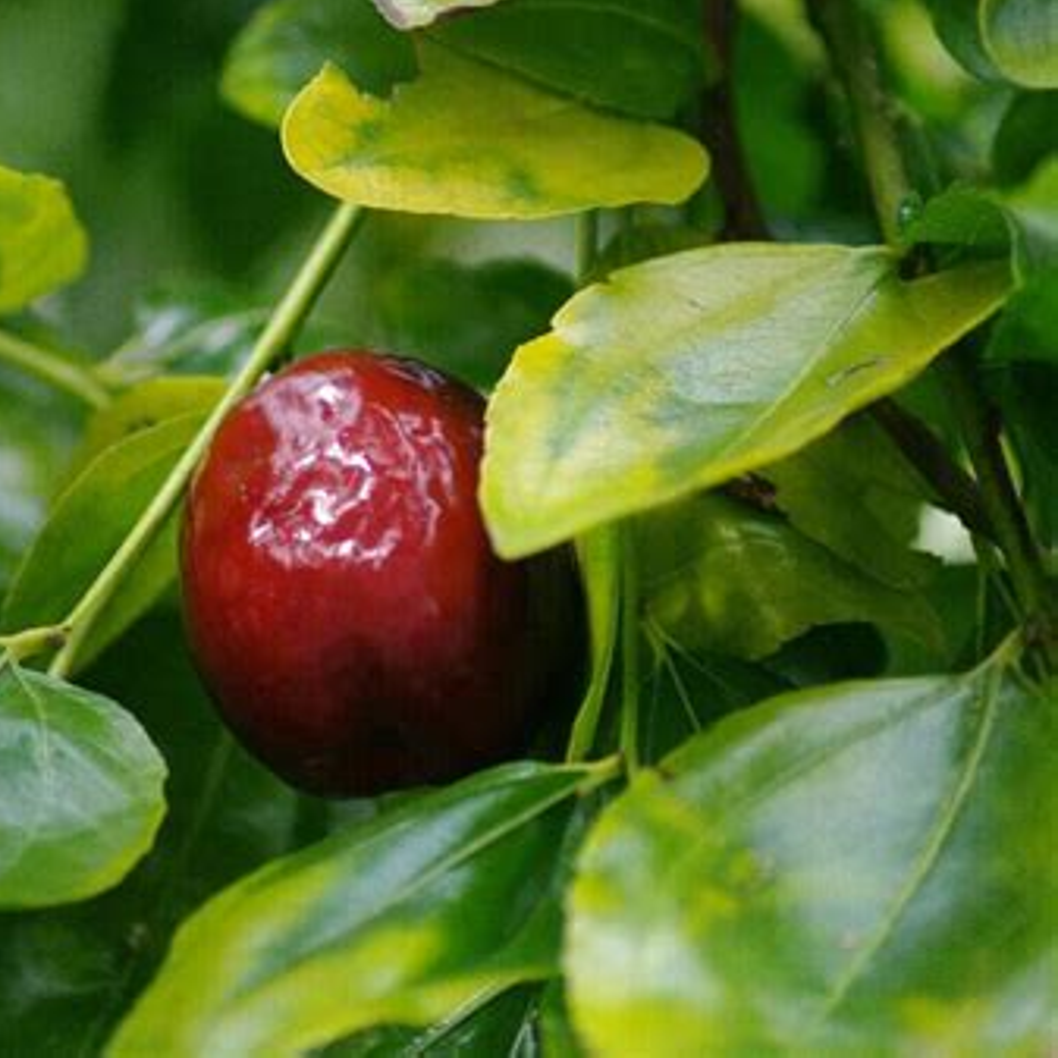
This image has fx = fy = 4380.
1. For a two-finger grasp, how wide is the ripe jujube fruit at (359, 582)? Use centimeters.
2.6 centimetres
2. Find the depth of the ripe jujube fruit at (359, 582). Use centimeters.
25.8 centimetres
